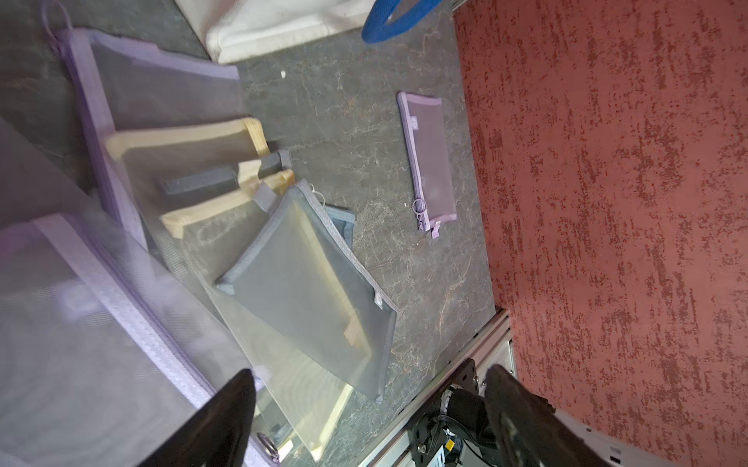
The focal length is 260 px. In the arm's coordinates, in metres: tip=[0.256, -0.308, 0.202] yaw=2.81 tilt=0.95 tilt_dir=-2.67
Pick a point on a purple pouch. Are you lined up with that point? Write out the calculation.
Purple pouch: pixel (422, 114)
Spot straight below the gripper: (229, 322)
Gap right in the picture ≈ 0.284 m
Gap up in the picture ≈ 0.293 m
Picture right, in the arm's axes = (cos(yaw), sin(yaw)) = (cos(2.81), sin(2.81)) = (-0.946, 0.326)
Picture up, in the arm's axes = (-sin(yaw), cos(yaw)) = (-0.326, -0.946)
Move = gap right * picture right + gap up * picture up = 0.284 * (-0.946, 0.326) + 0.293 * (-0.326, -0.946) = (-0.364, -0.185) m
Target = tip + move = (0.256, -0.308) + (-0.364, -0.185) = (-0.108, -0.493) m
Distance to move = sqrt((-0.364)^2 + (-0.185)^2) = 0.408 m
Lined up (within 0.02 m)? 0.408 >= 0.02, so no
